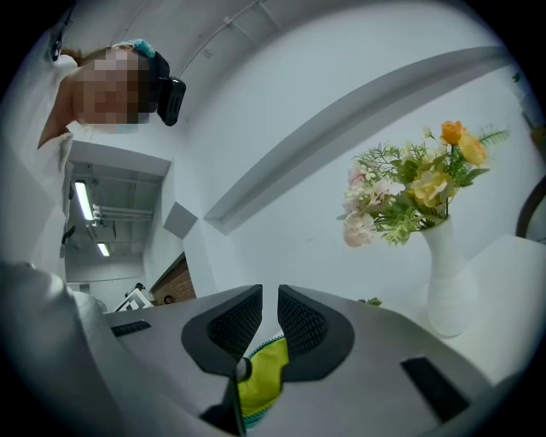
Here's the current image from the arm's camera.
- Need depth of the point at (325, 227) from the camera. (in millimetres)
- 563 millimetres
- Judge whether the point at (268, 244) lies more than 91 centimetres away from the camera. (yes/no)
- No
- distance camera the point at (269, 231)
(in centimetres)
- 72.5 centimetres
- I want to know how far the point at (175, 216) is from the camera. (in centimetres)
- 82.7 centimetres
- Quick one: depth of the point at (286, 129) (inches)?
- 19.9 inches
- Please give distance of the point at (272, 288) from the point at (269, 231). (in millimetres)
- 329 millimetres
